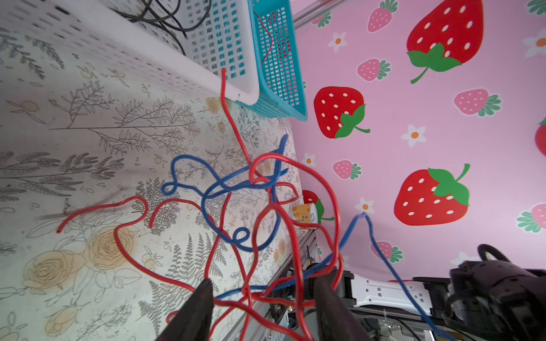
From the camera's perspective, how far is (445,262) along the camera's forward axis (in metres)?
0.583

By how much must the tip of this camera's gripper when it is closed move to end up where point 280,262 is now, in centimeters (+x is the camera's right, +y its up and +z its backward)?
(4.0, -14.6, -38.9)

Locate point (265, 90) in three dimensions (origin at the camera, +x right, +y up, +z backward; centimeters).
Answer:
(0.1, 13.0, -30.1)

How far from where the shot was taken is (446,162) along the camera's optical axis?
558mm

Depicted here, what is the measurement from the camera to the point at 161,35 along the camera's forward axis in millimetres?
261

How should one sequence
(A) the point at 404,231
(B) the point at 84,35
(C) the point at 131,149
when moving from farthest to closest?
(A) the point at 404,231
(C) the point at 131,149
(B) the point at 84,35

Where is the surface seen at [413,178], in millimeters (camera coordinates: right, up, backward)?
(466, 3, -600)

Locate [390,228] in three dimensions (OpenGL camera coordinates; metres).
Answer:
(0.425, -0.155, -0.644)

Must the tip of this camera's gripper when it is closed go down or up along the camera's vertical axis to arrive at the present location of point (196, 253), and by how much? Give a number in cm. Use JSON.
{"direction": "down", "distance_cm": 4.8}

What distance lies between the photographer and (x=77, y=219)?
167mm

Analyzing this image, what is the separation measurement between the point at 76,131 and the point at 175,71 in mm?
110

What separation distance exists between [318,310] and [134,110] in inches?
10.19

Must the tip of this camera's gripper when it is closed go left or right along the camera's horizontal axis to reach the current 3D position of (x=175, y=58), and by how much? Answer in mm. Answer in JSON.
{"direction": "left", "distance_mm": 70}

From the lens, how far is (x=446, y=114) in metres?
0.548

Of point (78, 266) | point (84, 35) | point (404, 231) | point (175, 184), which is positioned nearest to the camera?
point (84, 35)

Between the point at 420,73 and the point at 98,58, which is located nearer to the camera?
the point at 98,58

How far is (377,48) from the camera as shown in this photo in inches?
24.13

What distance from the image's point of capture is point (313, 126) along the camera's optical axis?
73.3 centimetres

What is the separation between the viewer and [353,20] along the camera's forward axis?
2.095ft

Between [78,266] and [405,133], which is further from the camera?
[405,133]

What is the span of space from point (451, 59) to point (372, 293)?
2.060 feet

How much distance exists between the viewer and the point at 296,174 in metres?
0.682

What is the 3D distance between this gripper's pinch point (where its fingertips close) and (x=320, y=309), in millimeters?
27

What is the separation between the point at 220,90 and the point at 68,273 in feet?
0.664

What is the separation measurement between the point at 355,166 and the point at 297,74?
0.362m

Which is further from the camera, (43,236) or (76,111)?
(76,111)

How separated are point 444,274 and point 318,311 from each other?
760 mm
